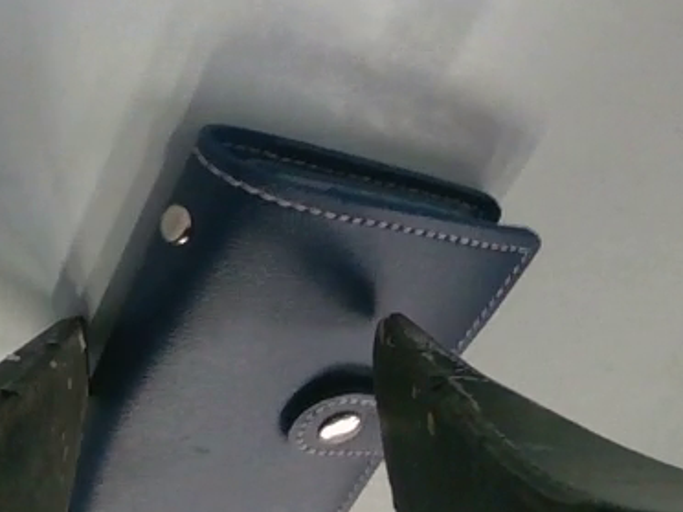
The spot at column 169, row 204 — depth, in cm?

It's about 13.2 centimetres away.

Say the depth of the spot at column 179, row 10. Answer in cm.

That's 11.6 centimetres.

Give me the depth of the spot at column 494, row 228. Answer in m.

That's 0.159 metres.

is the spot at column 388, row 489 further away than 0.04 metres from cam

Yep

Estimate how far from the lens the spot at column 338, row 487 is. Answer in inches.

I'd estimate 7.4 inches.

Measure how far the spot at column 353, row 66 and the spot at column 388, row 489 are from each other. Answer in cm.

Straight line: 7.4 centimetres.

